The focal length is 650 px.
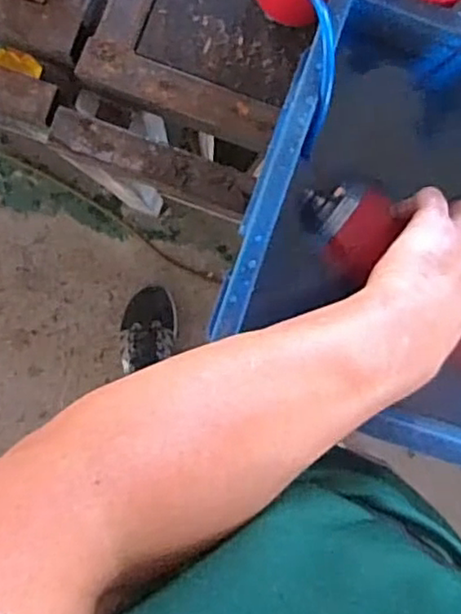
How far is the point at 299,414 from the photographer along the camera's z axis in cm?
33.4

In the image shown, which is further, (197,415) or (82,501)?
(197,415)

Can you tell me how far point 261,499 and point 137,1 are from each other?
440 millimetres

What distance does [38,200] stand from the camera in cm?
132.0

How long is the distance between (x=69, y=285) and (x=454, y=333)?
3.349 feet

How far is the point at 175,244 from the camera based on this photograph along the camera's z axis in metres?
1.335

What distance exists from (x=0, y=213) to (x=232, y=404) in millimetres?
1144

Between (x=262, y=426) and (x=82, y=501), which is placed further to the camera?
(x=262, y=426)

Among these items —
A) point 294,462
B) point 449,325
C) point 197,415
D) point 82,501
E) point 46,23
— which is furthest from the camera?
point 46,23

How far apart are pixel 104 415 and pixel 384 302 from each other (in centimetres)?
18.5

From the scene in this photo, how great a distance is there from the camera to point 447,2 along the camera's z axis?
17.14 inches

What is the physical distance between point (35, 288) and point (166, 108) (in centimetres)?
86.0

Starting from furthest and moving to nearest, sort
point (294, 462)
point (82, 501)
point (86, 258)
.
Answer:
point (86, 258)
point (294, 462)
point (82, 501)

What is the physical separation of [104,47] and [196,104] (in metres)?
0.097

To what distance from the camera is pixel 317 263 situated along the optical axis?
1.812 feet

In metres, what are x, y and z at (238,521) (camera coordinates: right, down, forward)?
(0.004, 0.091, 0.311)

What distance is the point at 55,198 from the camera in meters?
1.321

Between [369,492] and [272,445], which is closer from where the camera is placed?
[272,445]

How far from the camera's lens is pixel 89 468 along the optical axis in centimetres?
27.2

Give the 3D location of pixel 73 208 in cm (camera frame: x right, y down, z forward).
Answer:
(-31.8, -20.4, 131.9)

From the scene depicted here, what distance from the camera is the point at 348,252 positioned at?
0.550m

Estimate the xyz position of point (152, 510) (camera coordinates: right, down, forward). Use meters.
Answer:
(-0.029, 0.076, 0.275)

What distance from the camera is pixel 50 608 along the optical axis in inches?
9.59
